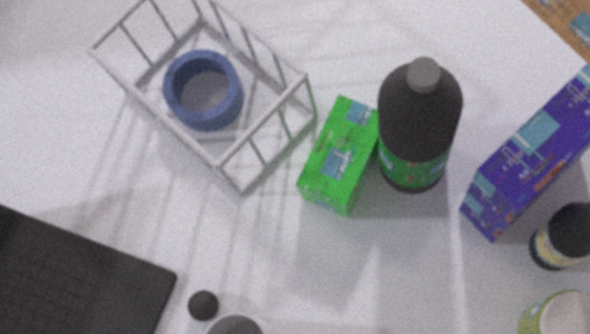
Is the surface at (x=450, y=286) further back in the scene than the bottle at pixel (x=417, y=124)? (yes/no) yes
Tell me how far into the scene the surface at (x=387, y=33) sits, measured from the camera. 40.8 inches
Which sits closer to the camera, the surface at (x=473, y=90) or the box at pixel (x=540, y=152), in this frame? the box at pixel (x=540, y=152)
I'm trying to tell which is farther from the camera, the surface at (x=562, y=16) or the surface at (x=105, y=299). the surface at (x=562, y=16)
How far back from the lens is the surface at (x=97, y=29)? 42.9 inches
distance from camera to the surface at (x=49, y=250)? 39.3 inches
How far apart, point to point, are the bottle at pixel (x=417, y=124) and the box at pixel (x=540, y=152)? 5.3 inches
